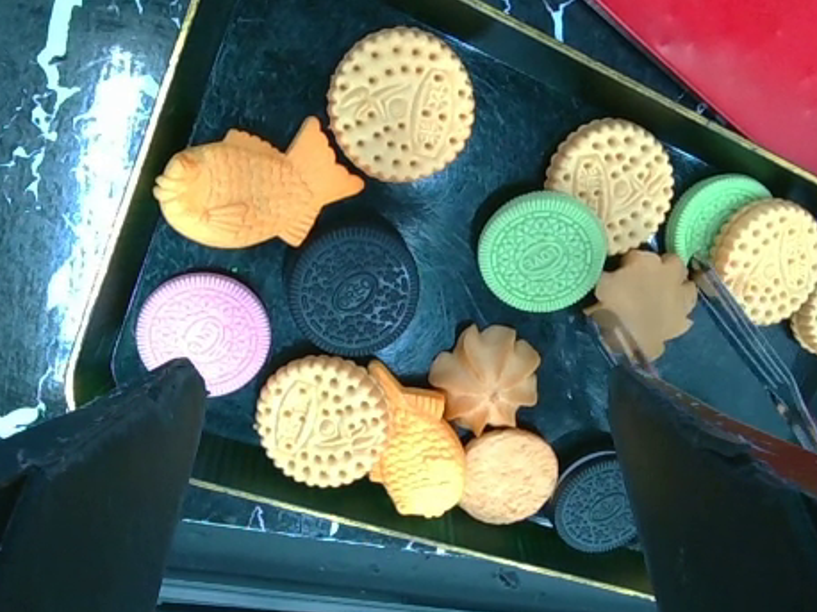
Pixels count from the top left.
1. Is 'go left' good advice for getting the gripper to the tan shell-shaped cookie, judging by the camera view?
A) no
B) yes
A
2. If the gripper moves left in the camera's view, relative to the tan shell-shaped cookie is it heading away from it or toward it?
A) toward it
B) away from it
B
